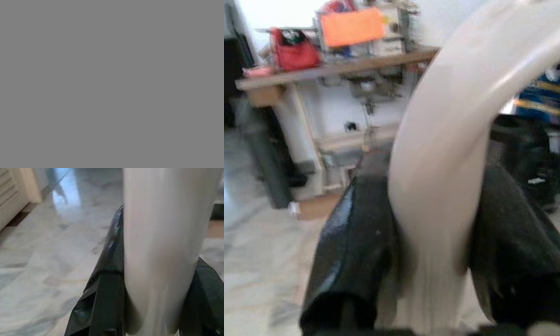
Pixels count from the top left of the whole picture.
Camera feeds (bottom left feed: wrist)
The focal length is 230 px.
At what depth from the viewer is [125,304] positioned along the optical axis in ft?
0.25

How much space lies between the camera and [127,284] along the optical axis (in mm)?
70

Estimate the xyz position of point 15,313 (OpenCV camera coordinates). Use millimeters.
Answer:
(-410, 265, 1041)

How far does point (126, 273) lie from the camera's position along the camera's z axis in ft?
0.22

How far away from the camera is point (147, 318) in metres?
0.07

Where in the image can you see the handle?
(161, 222)

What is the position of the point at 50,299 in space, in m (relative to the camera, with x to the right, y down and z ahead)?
(-0.270, 0.215, 1.081)

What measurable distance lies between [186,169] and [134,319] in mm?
49

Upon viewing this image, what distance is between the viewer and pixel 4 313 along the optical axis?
1049 mm

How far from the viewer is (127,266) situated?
0.07 meters

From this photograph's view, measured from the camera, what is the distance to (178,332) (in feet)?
0.28

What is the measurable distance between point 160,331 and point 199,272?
0.081 ft

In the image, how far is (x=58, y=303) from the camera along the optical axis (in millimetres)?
1057

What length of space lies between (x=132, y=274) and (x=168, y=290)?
11 mm
